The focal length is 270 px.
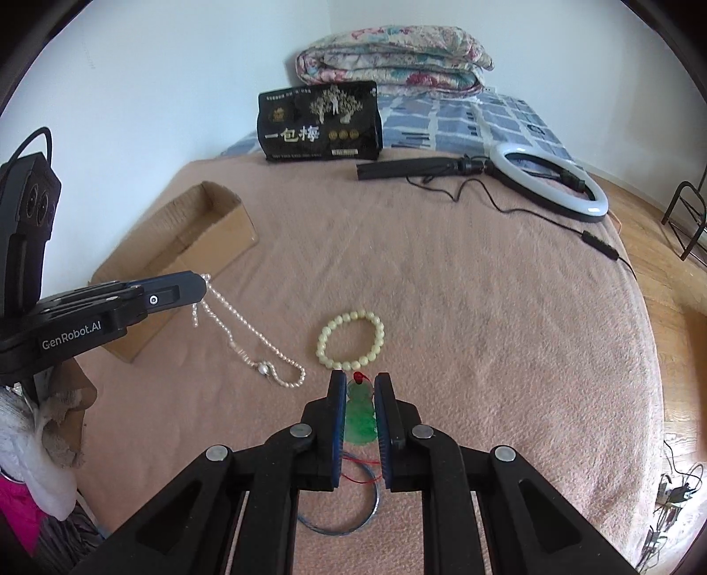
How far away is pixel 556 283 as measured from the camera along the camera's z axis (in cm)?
24.9

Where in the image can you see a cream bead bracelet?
(351, 338)

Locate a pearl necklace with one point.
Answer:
[248, 340]

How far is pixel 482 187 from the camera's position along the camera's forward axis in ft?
1.195

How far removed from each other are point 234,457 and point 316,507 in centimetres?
14.3

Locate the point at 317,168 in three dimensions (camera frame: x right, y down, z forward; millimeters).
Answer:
(-69, -249, 441)

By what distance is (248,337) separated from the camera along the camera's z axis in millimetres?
257

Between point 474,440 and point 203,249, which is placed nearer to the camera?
point 474,440

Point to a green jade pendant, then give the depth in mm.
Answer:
(360, 419), 115 mm

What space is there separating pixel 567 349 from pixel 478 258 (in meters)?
0.142

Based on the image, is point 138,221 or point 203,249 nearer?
point 203,249

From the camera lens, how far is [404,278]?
0.903ft

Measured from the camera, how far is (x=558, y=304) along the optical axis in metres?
0.234

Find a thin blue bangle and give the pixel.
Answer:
(340, 518)

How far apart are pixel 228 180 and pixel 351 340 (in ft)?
1.476

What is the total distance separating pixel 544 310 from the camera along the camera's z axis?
0.762 feet

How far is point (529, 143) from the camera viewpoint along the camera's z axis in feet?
1.697

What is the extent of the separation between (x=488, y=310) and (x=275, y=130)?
0.479 m

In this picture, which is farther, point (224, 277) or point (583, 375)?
point (224, 277)

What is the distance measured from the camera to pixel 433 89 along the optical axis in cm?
74.3

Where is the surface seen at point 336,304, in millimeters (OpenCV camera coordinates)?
(-19, -3, 268)
